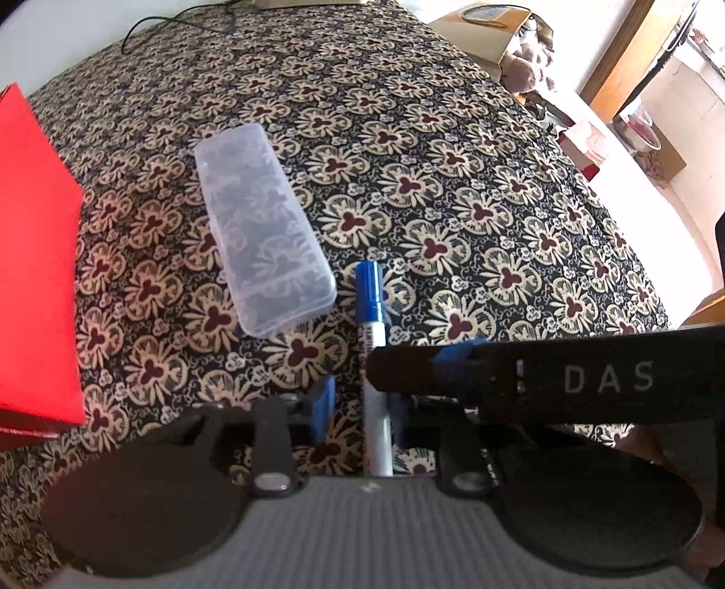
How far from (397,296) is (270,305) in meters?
0.070

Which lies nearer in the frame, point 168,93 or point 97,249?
point 97,249

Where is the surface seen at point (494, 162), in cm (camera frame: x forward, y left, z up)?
(24.3, -9.6, 11.1)

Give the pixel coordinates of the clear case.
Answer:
(263, 226)

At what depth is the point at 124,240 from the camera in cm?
18.2

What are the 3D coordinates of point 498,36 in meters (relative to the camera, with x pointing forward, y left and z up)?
(0.387, -0.199, 0.422)

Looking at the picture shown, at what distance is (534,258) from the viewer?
0.695ft

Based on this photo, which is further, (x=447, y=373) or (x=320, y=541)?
(x=447, y=373)

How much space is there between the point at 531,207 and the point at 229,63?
328 millimetres

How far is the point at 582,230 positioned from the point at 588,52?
1126mm

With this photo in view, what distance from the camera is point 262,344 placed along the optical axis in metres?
0.170

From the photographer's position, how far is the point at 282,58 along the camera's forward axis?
0.273 m

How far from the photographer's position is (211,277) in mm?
181

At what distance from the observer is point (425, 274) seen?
0.197 metres

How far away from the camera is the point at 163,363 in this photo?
158 mm

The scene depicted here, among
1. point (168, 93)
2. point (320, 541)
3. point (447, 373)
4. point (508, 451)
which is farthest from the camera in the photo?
point (168, 93)

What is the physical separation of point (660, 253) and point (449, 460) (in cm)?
59.1

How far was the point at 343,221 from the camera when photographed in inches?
8.06

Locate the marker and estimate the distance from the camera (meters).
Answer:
(375, 407), 0.141 meters
